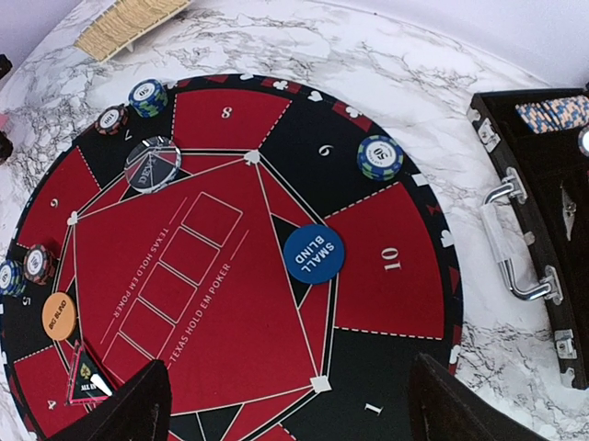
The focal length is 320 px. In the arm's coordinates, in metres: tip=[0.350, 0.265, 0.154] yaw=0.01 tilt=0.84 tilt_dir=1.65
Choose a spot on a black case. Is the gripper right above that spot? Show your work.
Black case: at (548, 161)
Spot straight below the gripper: (304, 356)
Gap right in the image ≈ 0.260 m
Gap up in the image ≈ 0.156 m
Image right, in the arm's axes = (cos(yaw), sin(yaw)) = (cos(0.01), sin(0.01)) = (1.000, 0.010)
Image up, in the arm's axes = (-sin(yaw), cos(yaw)) = (-0.010, 1.000)
Move = gap right * image right + gap up * image up = 0.260 * (1.000, 0.010) + 0.156 * (-0.010, 1.000) = (0.258, 0.159) m
New position = tip + move = (0.350, 0.265) + (0.258, 0.159) = (0.608, 0.424) m
Length of the move = sqrt(0.258^2 + 0.159^2) = 0.303 m
Lined up (within 0.02 m)? 0.303 >= 0.02, so no
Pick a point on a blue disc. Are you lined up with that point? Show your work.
Blue disc: at (314, 248)
Spot straight below the gripper: (304, 356)
Gap right in the image ≈ 0.011 m
Gap up in the image ≈ 0.084 m
Image right, in the arm's axes = (cos(yaw), sin(yaw)) = (cos(0.01), sin(0.01)) = (1.000, 0.010)
Image up, in the arm's axes = (-sin(yaw), cos(yaw)) = (-0.010, 1.000)
Move = gap right * image right + gap up * image up = 0.011 * (1.000, 0.010) + 0.084 * (-0.010, 1.000) = (0.010, 0.084) m
New position = tip + move = (0.350, 0.265) + (0.010, 0.084) = (0.360, 0.349) m
Length of the move = sqrt(0.010^2 + 0.084^2) = 0.085 m
Lined up (within 0.02 m)? 0.085 >= 0.02, so no
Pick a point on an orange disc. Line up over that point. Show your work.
Orange disc: at (58, 314)
Spot straight below the gripper: (304, 356)
Gap right in the image ≈ -0.237 m
Gap up in the image ≈ 0.019 m
Image right, in the arm's axes = (cos(yaw), sin(yaw)) = (cos(0.01), sin(0.01)) = (1.000, 0.010)
Image up, in the arm's axes = (-sin(yaw), cos(yaw)) = (-0.010, 1.000)
Move = gap right * image right + gap up * image up = -0.237 * (1.000, 0.010) + 0.019 * (-0.010, 1.000) = (-0.237, 0.017) m
New position = tip + move = (0.350, 0.265) + (-0.237, 0.017) = (0.113, 0.282) m
Length of the move = sqrt((-0.237)^2 + 0.017^2) = 0.238 m
Lined up before the move (within 0.02 m)? 0.238 >= 0.02, so no
